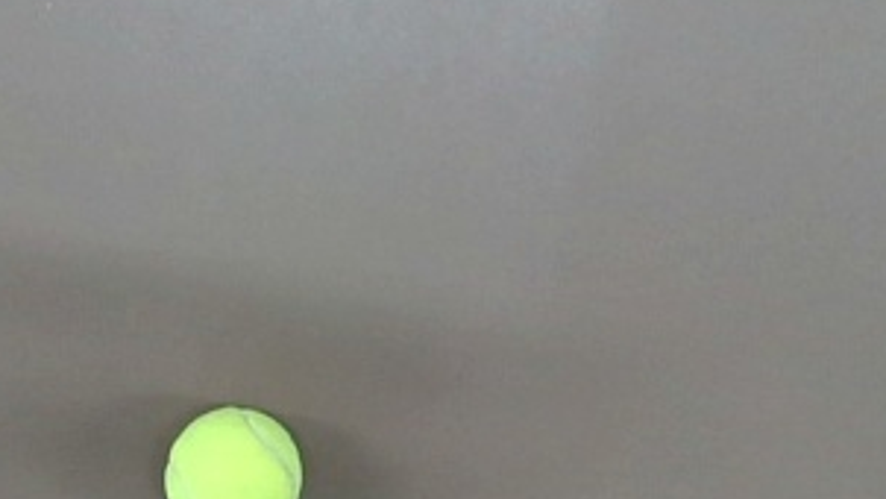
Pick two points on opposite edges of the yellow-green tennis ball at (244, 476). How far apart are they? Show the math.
Actual span ≈ 6.3 cm
Edge pixels: (165, 476), (300, 476)
Span in the image = 300 - 165 = 135 px
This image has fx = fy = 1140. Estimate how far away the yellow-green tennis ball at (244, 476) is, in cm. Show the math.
Distance = focal length × actual span / span in the image = 1140 × 6.3 / 135 = 53.2 cm
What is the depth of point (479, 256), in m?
0.550
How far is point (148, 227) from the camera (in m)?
0.544
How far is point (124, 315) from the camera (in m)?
0.551
